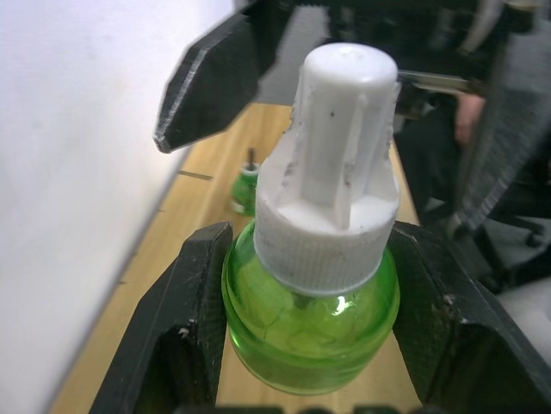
> Can the hand, opened 1 centimetre, get around the white cap?
No
> length the white cap please
I need it in cm. Answer in a sentence.
Measured along its longest side, the white cap is about 4.5 centimetres.
> Looking at this photo, what's the depth of the green bottle at column 311, row 291 in cm? Answer in a sentence.
As far as I can tell, the green bottle at column 311, row 291 is 6.4 centimetres from the camera.
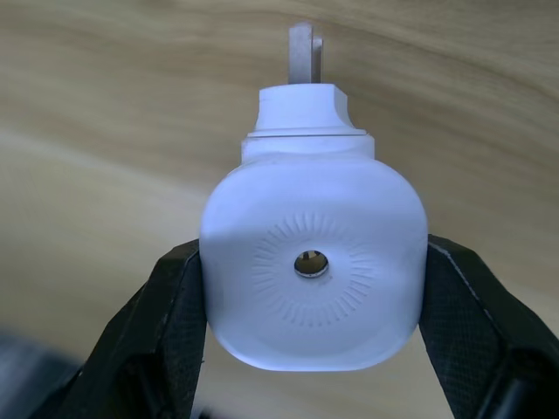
> Can the hand, opened 6.9 centimetres, get around the white mosquito repellent heater?
Yes
> length the white mosquito repellent heater please
I need it in cm. Answer in a sentence.
Measured along its longest side, the white mosquito repellent heater is about 7.2 centimetres.
> Looking at this photo, what's the depth of the white mosquito repellent heater in cm? Answer in a sentence.
As far as I can tell, the white mosquito repellent heater is 8.1 centimetres from the camera.
